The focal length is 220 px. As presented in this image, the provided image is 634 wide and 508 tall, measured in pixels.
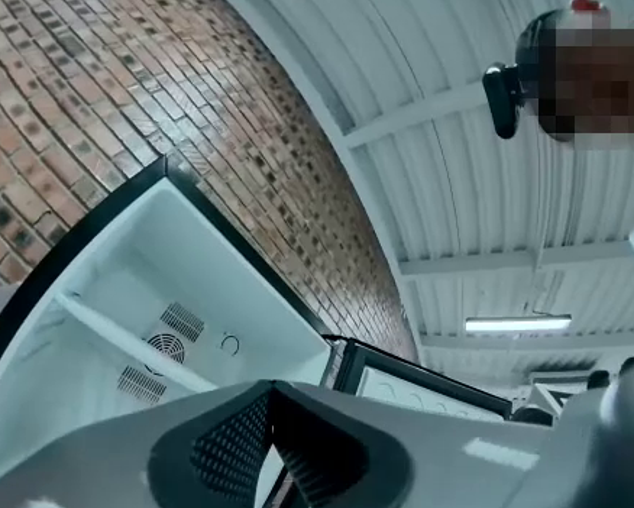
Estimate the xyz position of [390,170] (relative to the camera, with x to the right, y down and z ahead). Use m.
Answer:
(0.623, -0.700, 1.800)

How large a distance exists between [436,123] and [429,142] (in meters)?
0.15

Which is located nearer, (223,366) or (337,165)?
(223,366)

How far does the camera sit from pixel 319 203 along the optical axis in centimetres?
109.1

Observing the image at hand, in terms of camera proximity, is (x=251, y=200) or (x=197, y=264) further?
(x=251, y=200)

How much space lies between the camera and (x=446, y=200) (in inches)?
70.83

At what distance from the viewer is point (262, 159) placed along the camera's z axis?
804 mm

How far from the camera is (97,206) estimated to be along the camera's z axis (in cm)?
13.3

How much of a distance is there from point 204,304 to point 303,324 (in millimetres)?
188

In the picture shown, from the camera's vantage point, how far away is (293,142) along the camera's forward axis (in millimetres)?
992

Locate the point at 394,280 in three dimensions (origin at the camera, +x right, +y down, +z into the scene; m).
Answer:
(0.729, 0.235, 2.039)

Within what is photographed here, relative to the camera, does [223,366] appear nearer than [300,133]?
Yes

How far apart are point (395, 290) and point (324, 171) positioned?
135.5 cm

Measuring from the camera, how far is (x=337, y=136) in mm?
1434

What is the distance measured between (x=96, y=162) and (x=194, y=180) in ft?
0.89

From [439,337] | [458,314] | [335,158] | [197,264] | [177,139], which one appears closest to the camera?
[197,264]

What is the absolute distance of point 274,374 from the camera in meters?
0.38

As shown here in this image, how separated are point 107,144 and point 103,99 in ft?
0.49

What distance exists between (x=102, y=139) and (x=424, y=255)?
8.443 feet

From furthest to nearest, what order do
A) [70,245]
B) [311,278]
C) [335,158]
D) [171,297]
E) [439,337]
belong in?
[439,337] > [335,158] > [311,278] > [171,297] > [70,245]

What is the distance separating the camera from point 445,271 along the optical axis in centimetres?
212.5

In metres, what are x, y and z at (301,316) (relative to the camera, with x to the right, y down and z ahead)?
(-0.022, 0.095, 0.325)

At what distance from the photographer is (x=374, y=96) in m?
1.43
